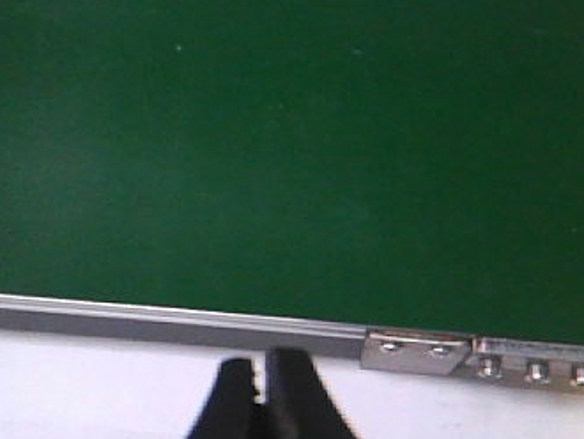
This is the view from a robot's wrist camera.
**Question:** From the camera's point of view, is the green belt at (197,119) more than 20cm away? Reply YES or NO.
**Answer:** YES

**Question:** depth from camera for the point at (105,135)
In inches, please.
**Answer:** Approximately 12.0in

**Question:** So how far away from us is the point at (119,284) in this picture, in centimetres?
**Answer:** Approximately 28.7cm

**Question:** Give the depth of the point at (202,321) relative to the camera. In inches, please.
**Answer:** Approximately 11.2in

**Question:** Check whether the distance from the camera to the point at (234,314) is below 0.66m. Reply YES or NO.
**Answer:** YES

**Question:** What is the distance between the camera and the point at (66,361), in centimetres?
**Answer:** Approximately 34.8cm

